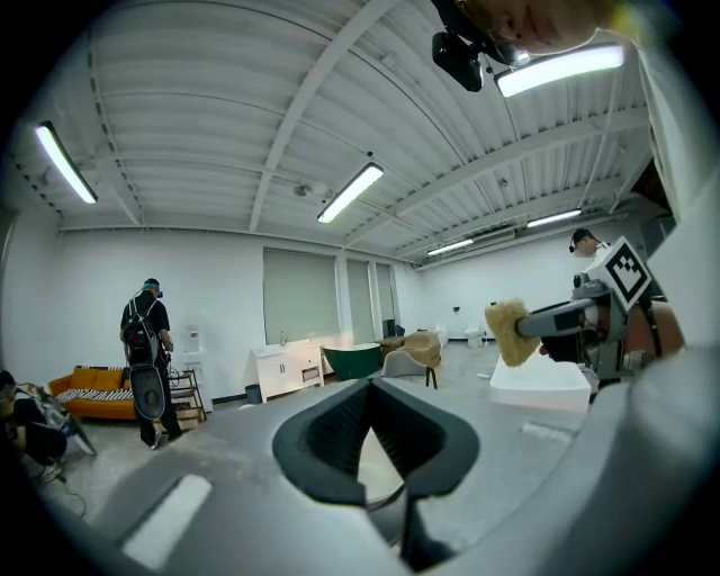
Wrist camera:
Which is closer: the scrubber near (510, 331), the surface at (387, 347)?
Pretty sure it's the scrubber near (510, 331).
Are the camera and the surface at (470, 163) less than 0.61 metres apart? Write 1 for yes and 0 for no.
0
Let me know the depth of the surface at (404, 260). Give it in m.
About 4.67 metres from the camera.
